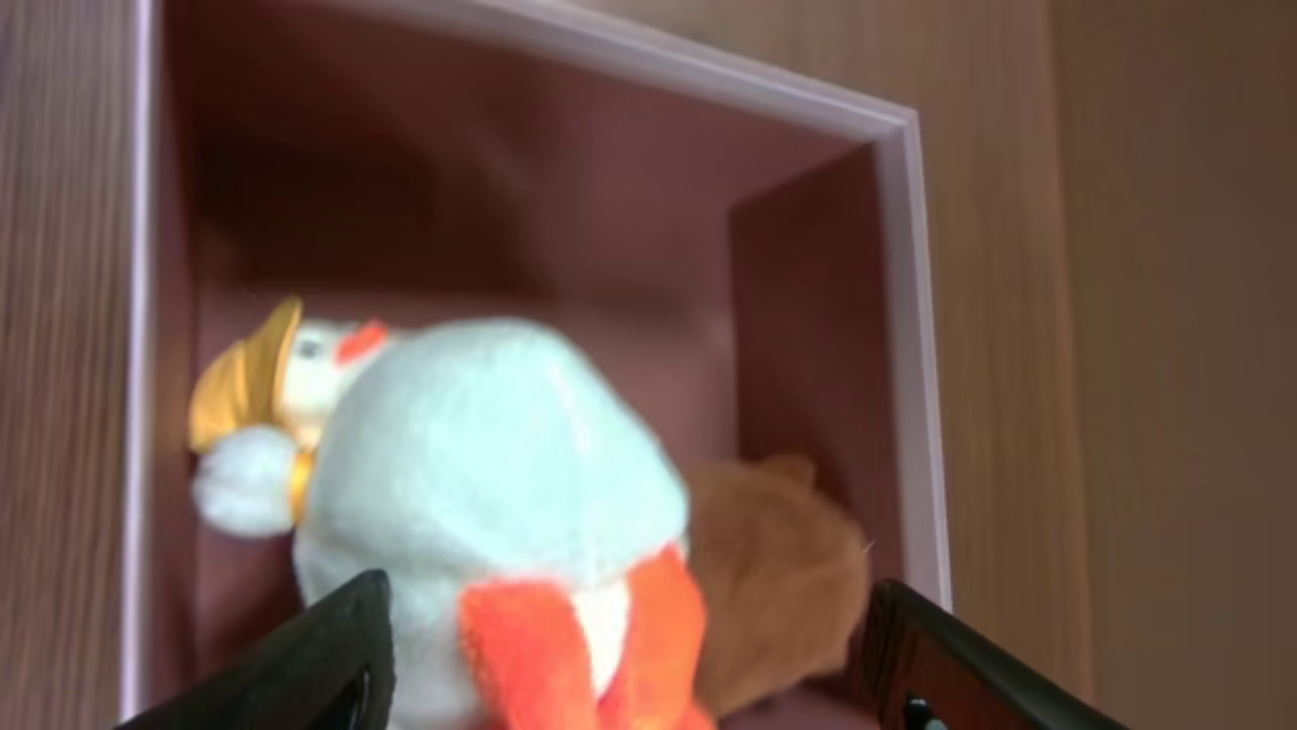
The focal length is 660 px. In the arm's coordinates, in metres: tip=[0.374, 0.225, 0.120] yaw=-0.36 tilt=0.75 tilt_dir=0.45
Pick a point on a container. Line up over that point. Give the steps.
Container: pixel (426, 161)
Where the gripper would land: (584, 579)
Offset right in the picture ≈ -0.003 m
Offset up in the picture ≈ 0.108 m
Picture right, in the arm's axes = (cos(yaw), sin(yaw)) = (cos(-0.36), sin(-0.36)) = (0.936, -0.352)
Picture up, in the arm's axes = (-sin(yaw), cos(yaw)) = (0.352, 0.936)
Move = offset right × picture right + offset up × picture up = -0.003 × (0.936, -0.352) + 0.108 × (0.352, 0.936) = (0.035, 0.102) m
Goal = tip + move = (0.374, 0.225) + (0.035, 0.102) = (0.409, 0.327) m
Length of the move = √(0.035² + 0.102²) = 0.108 m
Lined up to begin with (within 0.02 m)? 0.108 ≥ 0.02, so no
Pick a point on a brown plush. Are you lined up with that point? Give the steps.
Brown plush: pixel (777, 544)
Where the gripper would land: (584, 579)
Offset right in the picture ≈ 0.069 m
Offset up in the picture ≈ -0.005 m, after correcting for the viewing angle (in raw pixels, the point is above the landing spot)
Picture right, in the arm's axes = (cos(yaw), sin(yaw)) = (cos(-0.36), sin(-0.36)) = (0.936, -0.352)
Picture up, in the arm's axes = (-sin(yaw), cos(yaw)) = (0.352, 0.936)
Move = offset right × picture right + offset up × picture up = 0.069 × (0.936, -0.352) + (-0.005) × (0.352, 0.936) = (0.063, -0.029) m
Goal = tip + move = (0.374, 0.225) + (0.063, -0.029) = (0.437, 0.196) m
Length of the move = √(0.063² + (-0.029)²) = 0.069 m
Lined up (within 0.02 m)? 0.069 ≥ 0.02, so no
